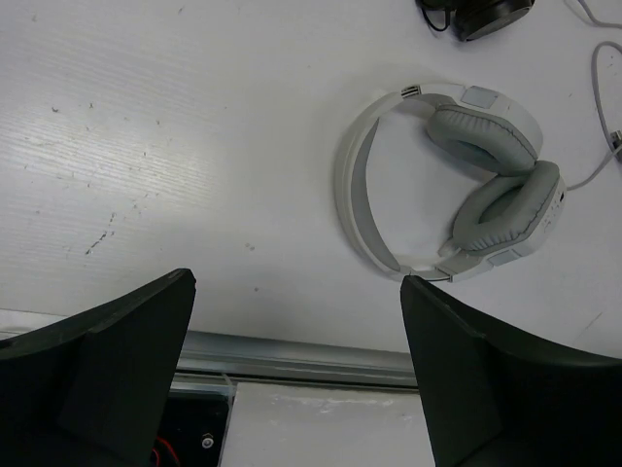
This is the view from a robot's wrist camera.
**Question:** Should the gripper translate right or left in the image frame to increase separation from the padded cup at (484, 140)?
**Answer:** left

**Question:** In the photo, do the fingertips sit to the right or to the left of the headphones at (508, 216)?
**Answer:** left

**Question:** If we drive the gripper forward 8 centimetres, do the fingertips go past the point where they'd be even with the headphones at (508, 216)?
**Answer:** No.

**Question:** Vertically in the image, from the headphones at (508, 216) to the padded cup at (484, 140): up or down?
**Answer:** up

